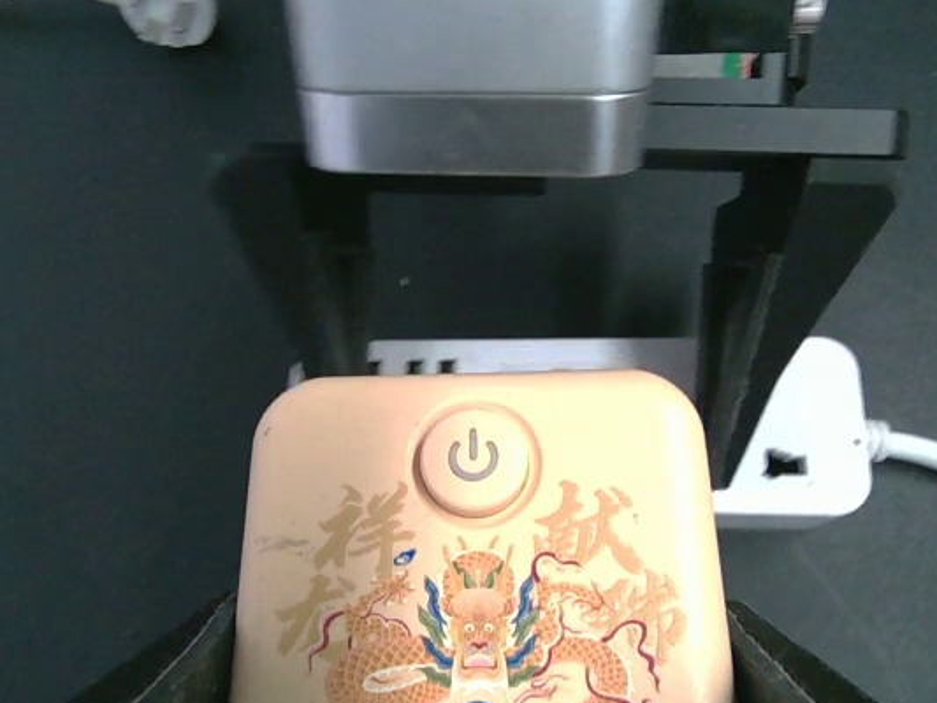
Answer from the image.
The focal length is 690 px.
> In image pixels, stepping by dx = x of the white power strip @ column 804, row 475 minus x of the power button @ column 472, row 461 moves you which way, left or right?
right
> A tight bounding box around the white power strip must grow to also include the power button @ column 472, row 461. Which side edge has to be pushed outward, the right or left one?
left
> Which wording, closer to or farther from, turns 'the beige socket cube @ column 484, row 621 is ___ the lens than the white power strip' into an incorrect statement?
farther from
> If the only one of the beige socket cube @ column 484, row 621 and the white power strip left unmoved is the one nearest the lens, is the beige socket cube @ column 484, row 621 left unmoved?
yes
